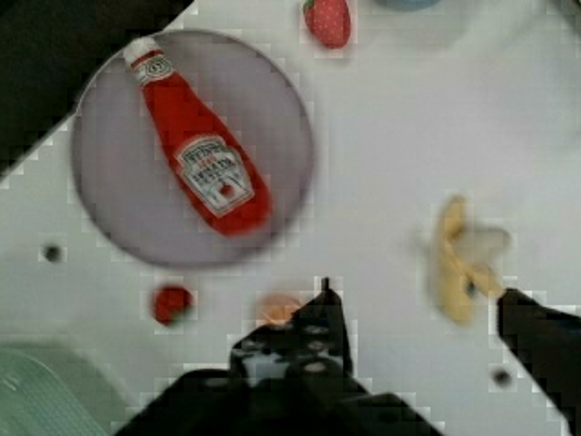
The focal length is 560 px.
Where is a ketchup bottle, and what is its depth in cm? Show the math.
Pixel: (222, 186)
Opposite edges: (131, 42), (251, 229)
Apparent span = √((251 - 131)² + (229 - 42)²) = 222 px
Physical span ≈ 22.6 cm
Depth = focal length × physical span / apparent span = 560 × 22.6 / 222 = 57.0 cm
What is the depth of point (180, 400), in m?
0.096
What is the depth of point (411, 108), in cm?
61.3
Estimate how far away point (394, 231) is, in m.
0.608
